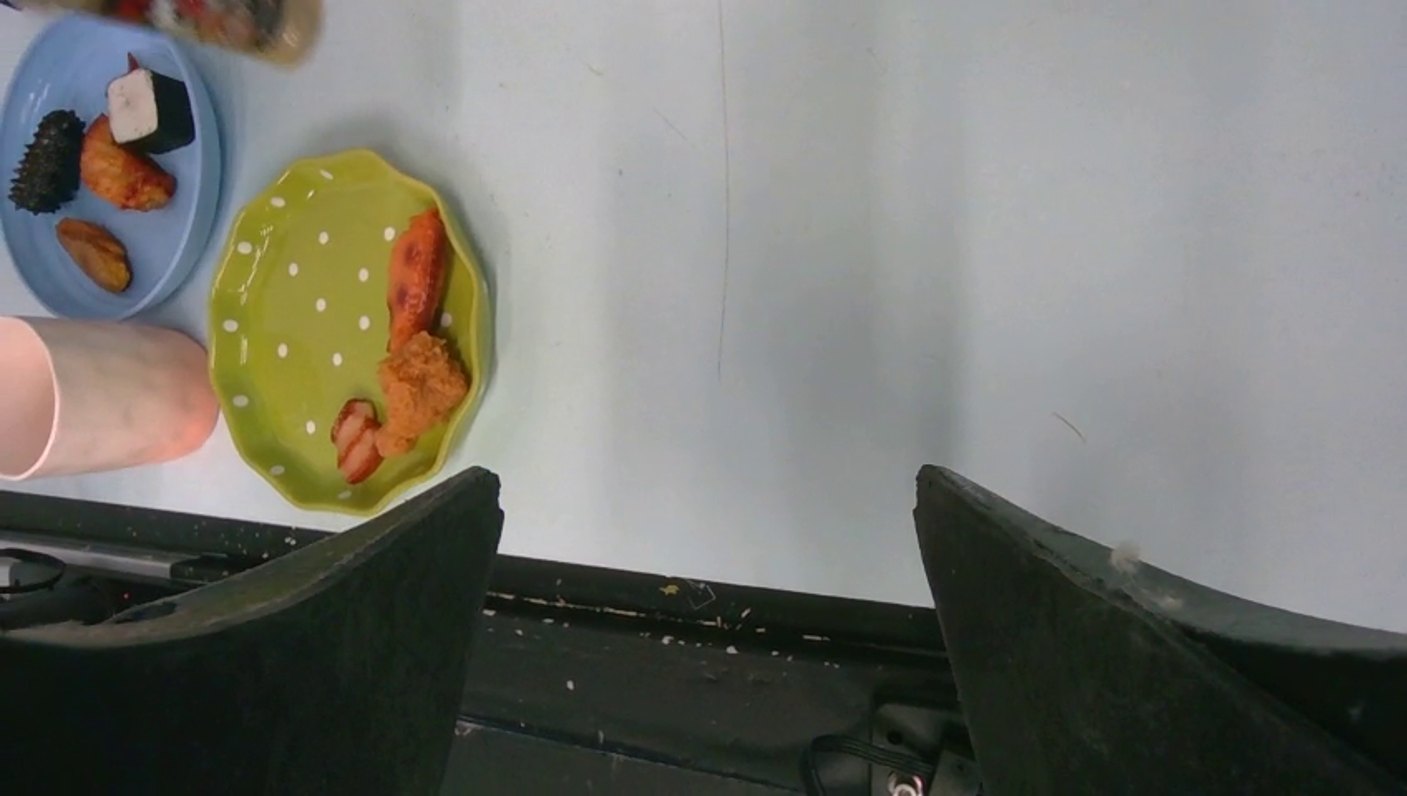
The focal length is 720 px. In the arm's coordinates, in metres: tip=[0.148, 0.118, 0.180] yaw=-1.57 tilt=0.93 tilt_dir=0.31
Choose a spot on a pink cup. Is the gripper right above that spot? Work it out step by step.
Pink cup: pixel (110, 405)
Spot straight below the gripper: (858, 436)
Offset right in the picture ≈ -0.388 m
Offset up in the picture ≈ 0.011 m
Picture right, in the arm's axes = (cos(yaw), sin(yaw)) = (cos(-1.57), sin(-1.57)) = (0.001, -1.000)
Picture up, in the arm's axes = (-sin(yaw), cos(yaw)) = (1.000, 0.001)
Move = offset right × picture right + offset up × picture up = -0.388 × (0.001, -1.000) + 0.011 × (1.000, 0.001) = (0.011, 0.388) m
Target = tip + move = (0.148, 0.118) + (0.011, 0.388) = (0.159, 0.506) m
Distance to move = √(0.011² + 0.388²) = 0.388 m
Lined up (within 0.02 m)? 0.388 ≥ 0.02, so no
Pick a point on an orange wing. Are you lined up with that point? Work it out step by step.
Orange wing: pixel (417, 256)
Spot straight below the gripper: (858, 436)
Offset right in the picture ≈ -0.207 m
Offset up in the picture ≈ 0.085 m
Picture right, in the arm's axes = (cos(yaw), sin(yaw)) = (cos(-1.57), sin(-1.57)) = (0.001, -1.000)
Picture up, in the arm's axes = (-sin(yaw), cos(yaw)) = (1.000, 0.001)
Move = offset right × picture right + offset up × picture up = -0.207 × (0.001, -1.000) + 0.085 × (1.000, 0.001) = (0.085, 0.207) m
Target = tip + move = (0.148, 0.118) + (0.085, 0.207) = (0.233, 0.325) m
Distance to move = √(0.085² + 0.207²) = 0.224 m
Lined up (within 0.02 m)? 0.224 ≥ 0.02, so no
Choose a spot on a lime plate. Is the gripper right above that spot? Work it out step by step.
Lime plate: pixel (301, 319)
Spot straight below the gripper: (858, 436)
Offset right in the picture ≈ -0.315 m
Offset up in the picture ≈ 0.060 m
Picture right, in the arm's axes = (cos(yaw), sin(yaw)) = (cos(-1.57), sin(-1.57)) = (0.001, -1.000)
Picture up, in the arm's axes = (-sin(yaw), cos(yaw)) = (1.000, 0.001)
Move = offset right × picture right + offset up × picture up = -0.315 × (0.001, -1.000) + 0.060 × (1.000, 0.001) = (0.060, 0.315) m
Target = tip + move = (0.148, 0.118) + (0.060, 0.315) = (0.208, 0.433) m
Distance to move = √(0.060² + 0.315²) = 0.321 m
Lined up (within 0.02 m)? 0.321 ≥ 0.02, so no
